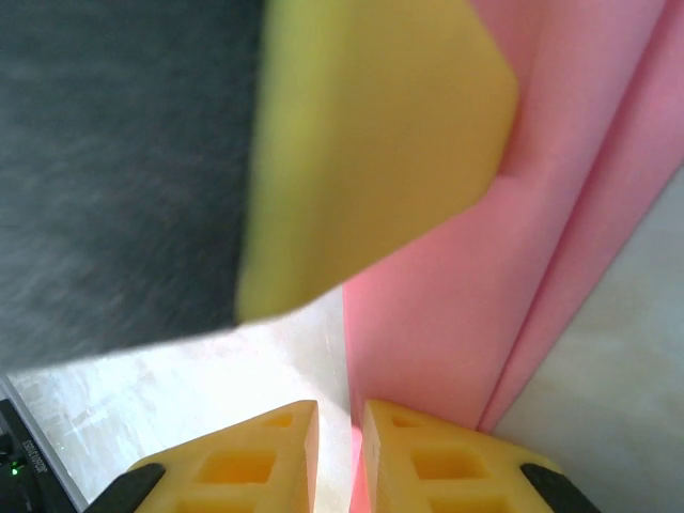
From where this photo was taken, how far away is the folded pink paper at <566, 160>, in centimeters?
~5.8 cm.
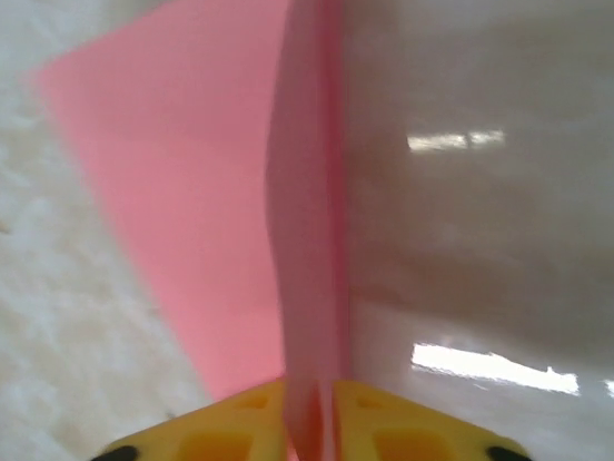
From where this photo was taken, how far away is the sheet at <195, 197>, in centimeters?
~13.0 cm.
